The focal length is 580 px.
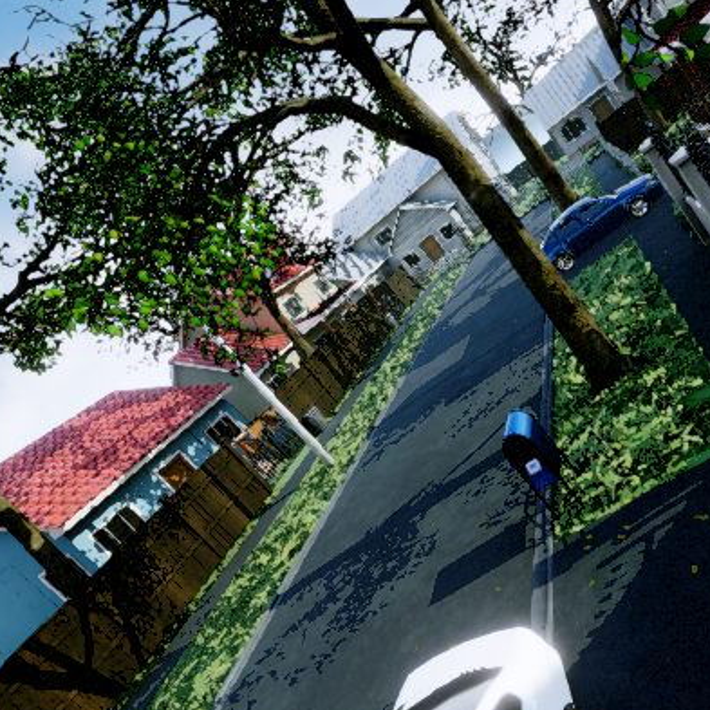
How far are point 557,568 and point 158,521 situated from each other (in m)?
13.6

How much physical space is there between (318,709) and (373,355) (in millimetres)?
25008

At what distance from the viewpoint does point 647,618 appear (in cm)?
508

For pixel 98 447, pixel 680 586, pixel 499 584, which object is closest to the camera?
pixel 680 586

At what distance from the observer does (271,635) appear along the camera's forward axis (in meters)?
11.4

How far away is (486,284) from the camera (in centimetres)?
2670

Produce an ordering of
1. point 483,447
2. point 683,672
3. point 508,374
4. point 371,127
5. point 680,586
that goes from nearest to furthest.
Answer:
point 683,672 → point 680,586 → point 371,127 → point 483,447 → point 508,374

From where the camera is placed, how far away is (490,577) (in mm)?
7610

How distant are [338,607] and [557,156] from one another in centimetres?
5740

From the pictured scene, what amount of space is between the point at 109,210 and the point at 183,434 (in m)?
15.0

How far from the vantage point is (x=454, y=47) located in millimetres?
22887

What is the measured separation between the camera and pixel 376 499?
13.4 m

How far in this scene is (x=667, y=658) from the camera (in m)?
4.59

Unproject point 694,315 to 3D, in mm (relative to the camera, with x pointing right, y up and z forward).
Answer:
(5791, 685, 9087)

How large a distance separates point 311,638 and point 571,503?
5213 mm

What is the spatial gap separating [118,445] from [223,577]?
10.1 m

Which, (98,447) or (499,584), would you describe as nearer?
(499,584)

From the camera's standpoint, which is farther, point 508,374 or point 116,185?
point 508,374

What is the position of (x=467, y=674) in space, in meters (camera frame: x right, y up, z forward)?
(0.98, -2.74, 4.84)

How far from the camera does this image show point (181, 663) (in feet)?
43.9

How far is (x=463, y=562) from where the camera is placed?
8.41 meters

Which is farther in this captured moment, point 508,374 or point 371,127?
point 508,374

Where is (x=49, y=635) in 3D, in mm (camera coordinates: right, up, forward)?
(-6684, -6279, 14125)
